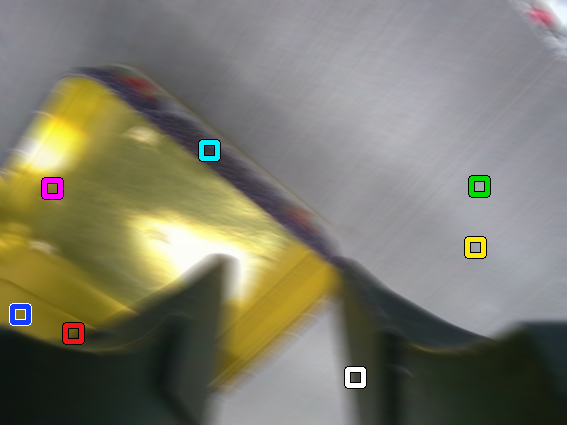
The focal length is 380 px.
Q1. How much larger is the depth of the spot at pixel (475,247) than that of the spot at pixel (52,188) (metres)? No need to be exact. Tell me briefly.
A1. Estimated 0.04 m.

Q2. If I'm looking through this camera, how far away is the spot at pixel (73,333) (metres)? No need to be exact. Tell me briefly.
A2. Close to 0.25 m.

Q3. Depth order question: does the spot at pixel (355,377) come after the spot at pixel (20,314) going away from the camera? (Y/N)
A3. N

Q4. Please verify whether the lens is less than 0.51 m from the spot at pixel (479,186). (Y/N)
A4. Y

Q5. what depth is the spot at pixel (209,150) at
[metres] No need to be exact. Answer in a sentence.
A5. That's 0.18 m.

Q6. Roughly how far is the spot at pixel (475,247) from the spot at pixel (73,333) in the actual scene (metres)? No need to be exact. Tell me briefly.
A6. Roughly 0.28 m in a straight line.

